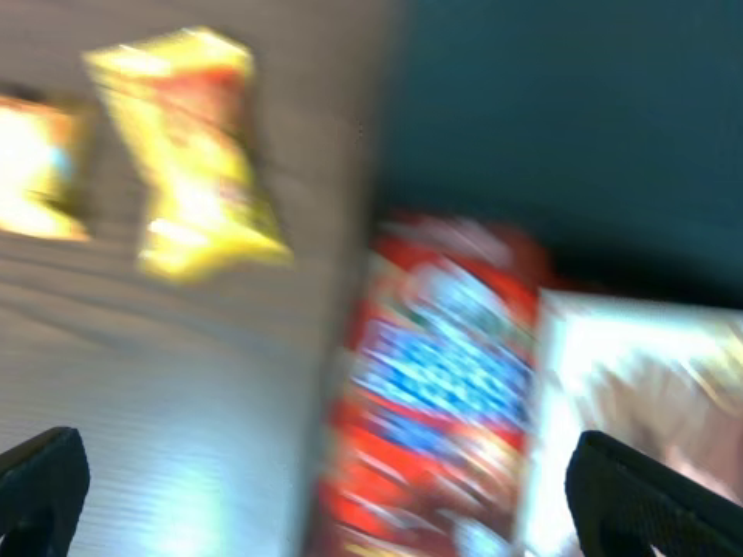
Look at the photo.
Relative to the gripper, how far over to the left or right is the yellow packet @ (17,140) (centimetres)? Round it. left by 16
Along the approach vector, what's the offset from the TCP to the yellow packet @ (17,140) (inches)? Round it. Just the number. 7
